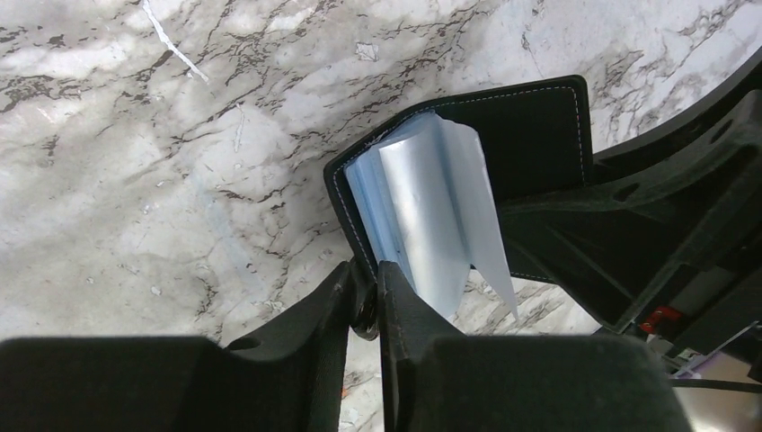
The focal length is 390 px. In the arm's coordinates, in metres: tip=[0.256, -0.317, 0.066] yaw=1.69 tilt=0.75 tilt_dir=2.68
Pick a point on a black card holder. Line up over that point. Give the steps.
Black card holder: pixel (527, 117)
Spot straight below the gripper: (320, 232)
Error right in the image ~ 0.065 m
Error up in the image ~ 0.056 m
Image right, in the arm's axes = (cos(yaw), sin(yaw)) = (cos(1.69), sin(1.69)) = (-0.119, 0.993)
Image up, in the arm's axes = (-sin(yaw), cos(yaw)) = (-0.993, -0.119)
Move = error right * image right + error up * image up = 0.065 * (-0.119, 0.993) + 0.056 * (-0.993, -0.119) = (-0.063, 0.058) m
Target = tip + move = (0.256, -0.317) + (-0.063, 0.058) = (0.193, -0.259) m
Length of the move = sqrt((-0.063)**2 + 0.058**2) = 0.086 m
Lined up before the move (within 0.02 m)? 0.086 >= 0.02, so no
